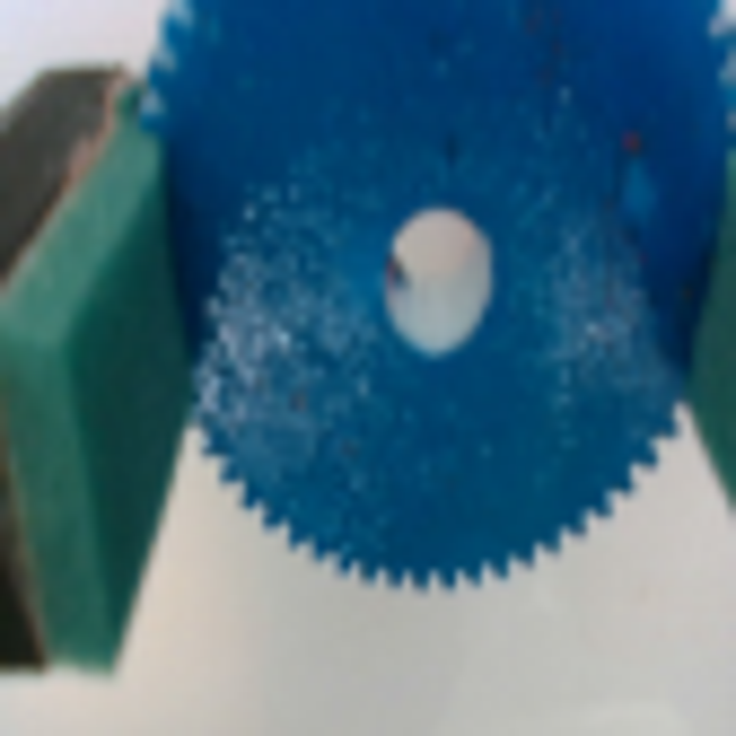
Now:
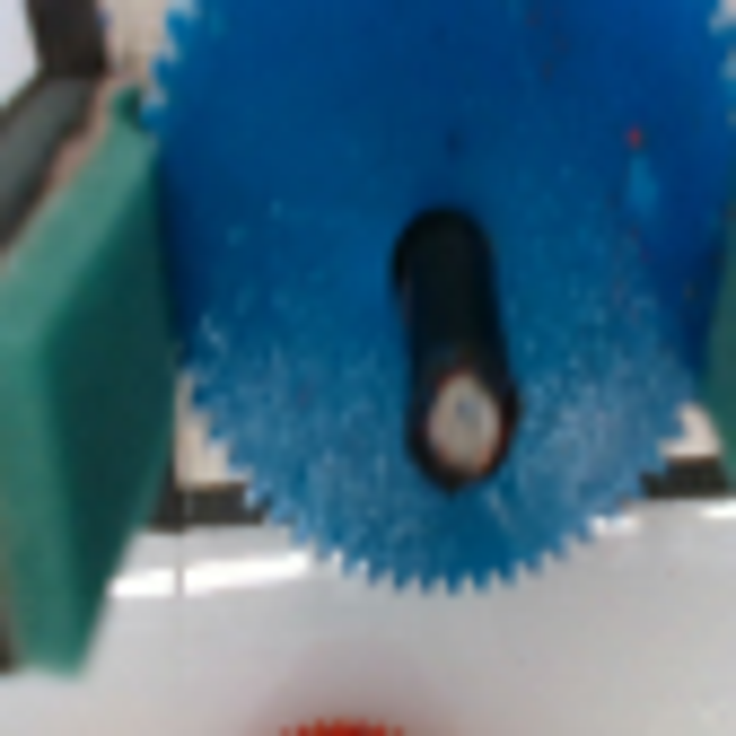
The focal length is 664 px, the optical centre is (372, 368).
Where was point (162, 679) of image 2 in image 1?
out of view
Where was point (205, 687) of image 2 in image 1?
out of view
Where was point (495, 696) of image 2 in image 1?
out of view
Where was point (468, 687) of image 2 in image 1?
out of view
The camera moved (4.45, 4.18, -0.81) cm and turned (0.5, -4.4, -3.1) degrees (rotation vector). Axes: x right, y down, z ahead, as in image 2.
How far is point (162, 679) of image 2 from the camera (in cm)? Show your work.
Match in image 1: out of view, so can't triangulate
Depth ≈ 32.5 cm
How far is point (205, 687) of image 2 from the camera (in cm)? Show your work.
Match in image 1: out of view, so can't triangulate
Depth ≈ 32.7 cm
